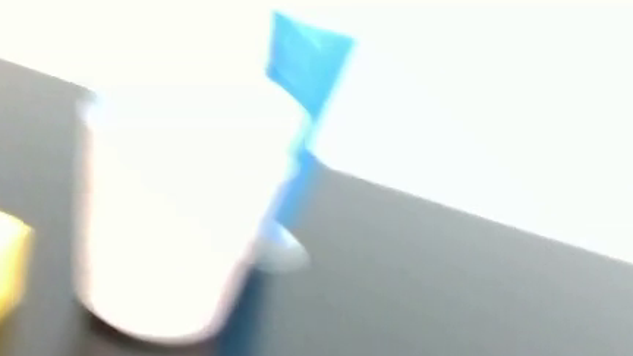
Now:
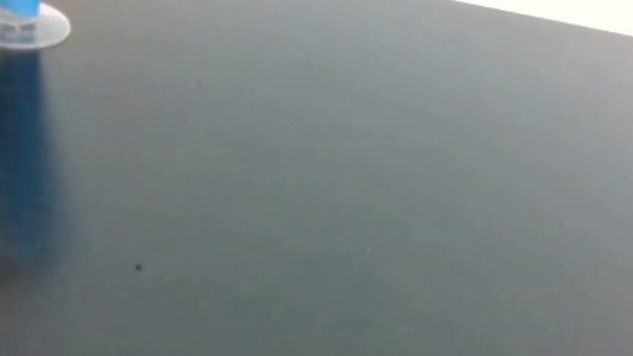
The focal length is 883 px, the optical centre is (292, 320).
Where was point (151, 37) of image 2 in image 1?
[368, 270]
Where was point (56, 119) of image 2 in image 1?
[282, 333]
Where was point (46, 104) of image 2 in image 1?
[275, 319]
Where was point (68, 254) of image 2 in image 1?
out of view
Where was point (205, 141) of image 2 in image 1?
out of view
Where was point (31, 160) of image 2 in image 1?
out of view
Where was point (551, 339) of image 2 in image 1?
out of view
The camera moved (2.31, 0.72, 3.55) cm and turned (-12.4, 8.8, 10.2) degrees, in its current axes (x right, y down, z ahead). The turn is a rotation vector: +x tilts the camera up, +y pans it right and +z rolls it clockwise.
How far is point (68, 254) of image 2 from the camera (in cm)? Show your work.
Match in image 1: out of view, so can't triangulate
Depth by eye ≈ 31.1 cm
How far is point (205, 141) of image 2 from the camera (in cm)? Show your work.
Match in image 1: out of view, so can't triangulate
Depth by eye ≈ 39.0 cm
